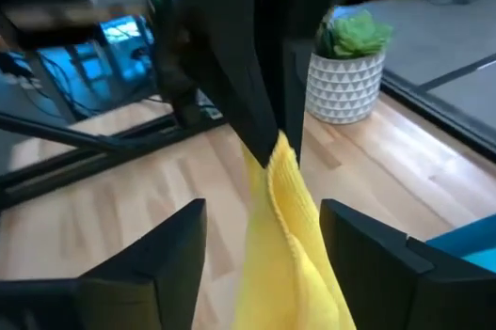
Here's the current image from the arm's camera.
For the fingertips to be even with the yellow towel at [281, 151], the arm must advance 0.026 m.
